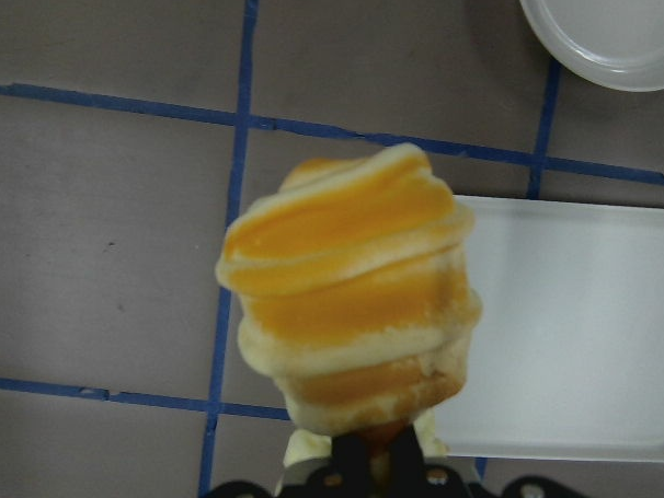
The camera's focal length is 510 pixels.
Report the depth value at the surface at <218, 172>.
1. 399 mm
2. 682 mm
1
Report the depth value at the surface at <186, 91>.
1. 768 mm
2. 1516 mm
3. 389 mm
3
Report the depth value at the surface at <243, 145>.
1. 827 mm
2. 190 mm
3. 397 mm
3
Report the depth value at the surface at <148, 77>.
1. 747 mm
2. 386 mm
2
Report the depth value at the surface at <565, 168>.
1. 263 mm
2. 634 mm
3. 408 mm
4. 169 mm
3
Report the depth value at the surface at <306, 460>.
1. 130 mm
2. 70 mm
1
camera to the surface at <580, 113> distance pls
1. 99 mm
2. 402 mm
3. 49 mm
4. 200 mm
2
